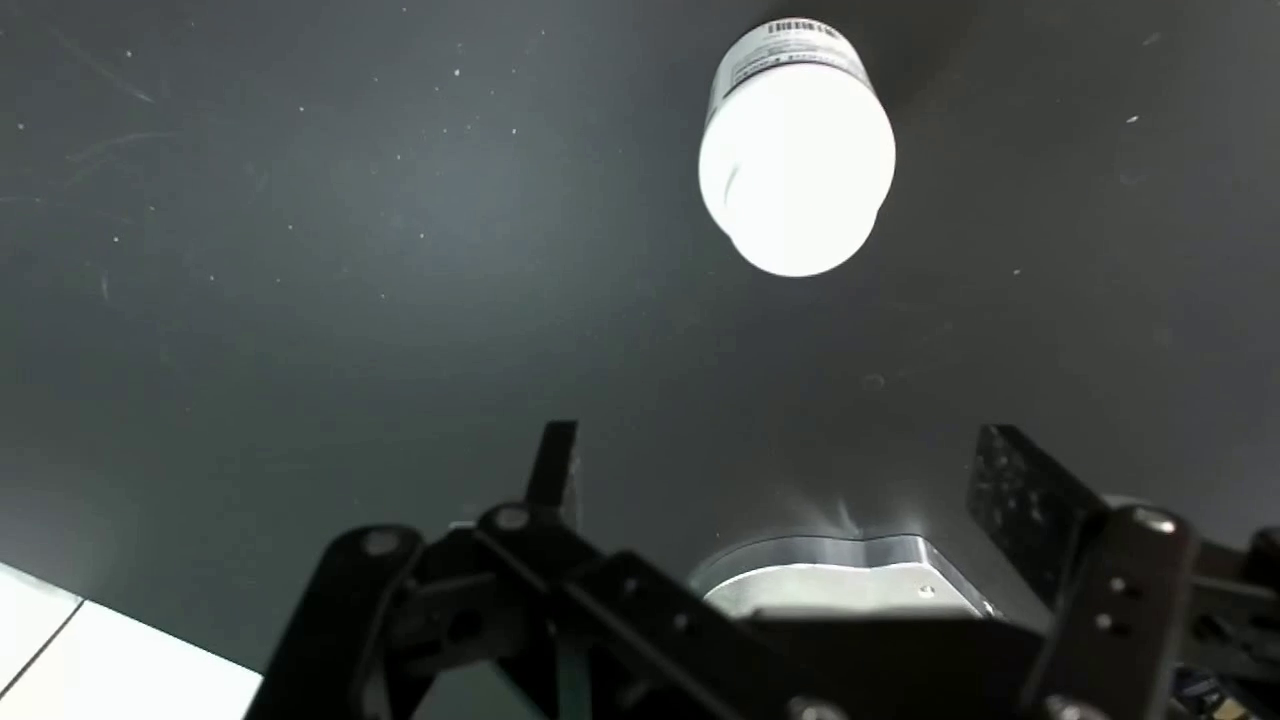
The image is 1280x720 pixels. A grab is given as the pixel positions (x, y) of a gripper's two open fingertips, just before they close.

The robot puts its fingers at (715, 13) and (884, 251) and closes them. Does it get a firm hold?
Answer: Yes

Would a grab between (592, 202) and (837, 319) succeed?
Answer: No

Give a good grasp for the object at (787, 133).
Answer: [[667, 174], [928, 121]]

